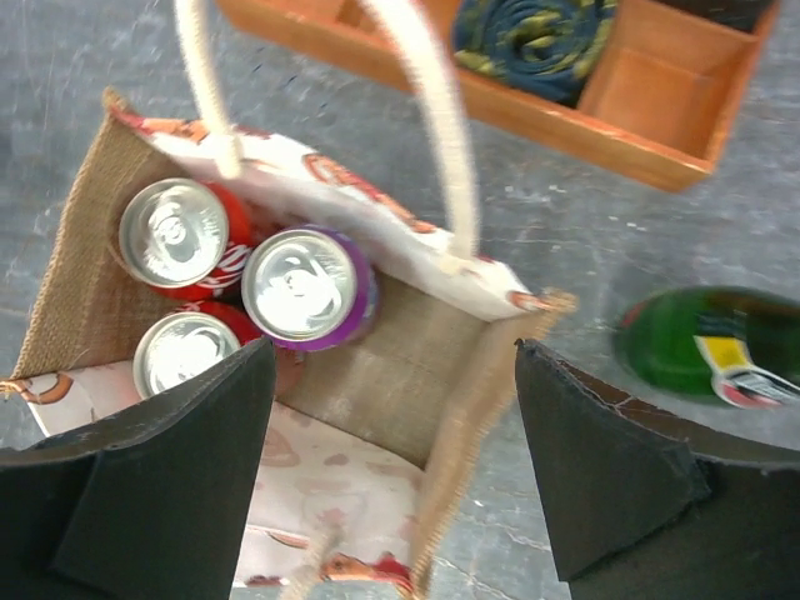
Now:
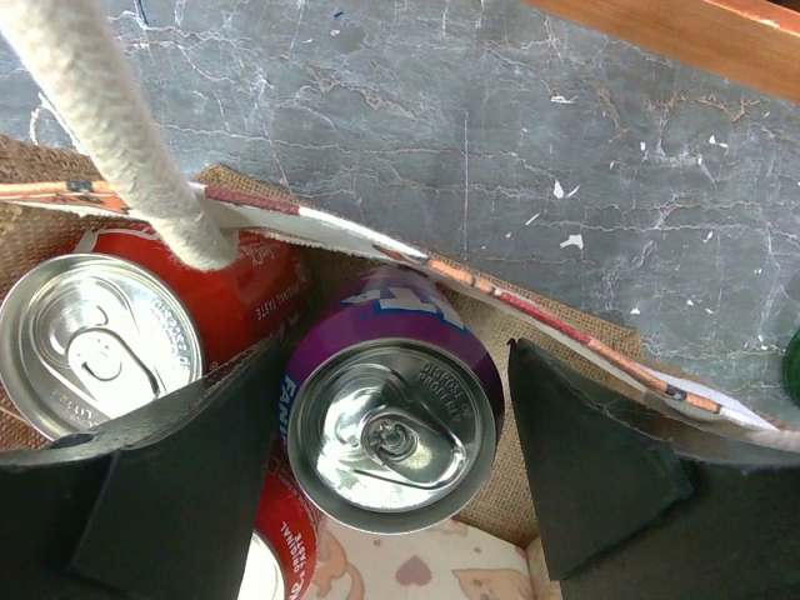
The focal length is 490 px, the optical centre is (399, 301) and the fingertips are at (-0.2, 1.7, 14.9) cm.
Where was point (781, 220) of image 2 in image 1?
[603, 240]
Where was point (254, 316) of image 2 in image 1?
[254, 230]
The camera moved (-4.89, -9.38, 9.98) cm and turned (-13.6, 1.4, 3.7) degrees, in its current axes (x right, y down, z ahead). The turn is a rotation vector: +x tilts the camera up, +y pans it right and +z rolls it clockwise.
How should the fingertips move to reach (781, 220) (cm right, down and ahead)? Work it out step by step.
In image 1: (603, 240)
Lens distortion: small
With the camera's turn undone = (603, 240) rotated by (13.6, -1.4, -3.7) degrees = (593, 103)
Disparity in x = 593 - 781 = -188 px
Pixels from centre = 593 - 399 = 194 px
Depth = (focal length * move right - pixels from centre * move ahead) / disparity = (490 * (-4.89) - 194 * 9.98) / (-188) = (-2396.1 - 1936.12) / (-188) = -4332.22 / (-188) = 23.0 cm
Right of the camera: about 18.2 cm
Down from the camera: about -3.9 cm
Offset = (right, down, depth) - fingertips = (18.2, -3.9, 23.0) - (-0.2, 1.7, 14.9) = (18.4, -5.6, 8.1) cm
Would the fingertips close on that exact spot? no
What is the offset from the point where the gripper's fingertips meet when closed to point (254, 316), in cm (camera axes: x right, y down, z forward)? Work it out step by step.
In image 1: (254, 230)
Lens distortion: small
With the camera's turn undone = (254, 230) rotated by (13.6, -1.4, -3.7) degrees = (223, 115)
Disparity in y = 115 - 316 = -201 px
Pixels from centre = 115 - 301 = -186 px
Depth = (focal length * move down - pixels from centre * move ahead) / disparity = (490 * (-9.38) - (-186) * 9.98) / (-201) = (-4596.2 - (-1856.28)) / (-201) = -2739.92 / (-201) = 13.6 cm
Right of the camera = (x - centre x) * depth / focal length = (254 - 399) * 13.6 / 490 = -4.0 cm
Down from the camera = (y - centre y) * depth / focal length = (316 - 301) * 13.6 / 490 = 0.4 cm
Offset = (right, down, depth) - fingertips = (-4.0, 0.4, 13.6) - (-0.2, 1.7, 14.9) = (-3.8, -1.3, -1.3) cm
Would the fingertips close on that exact spot? no
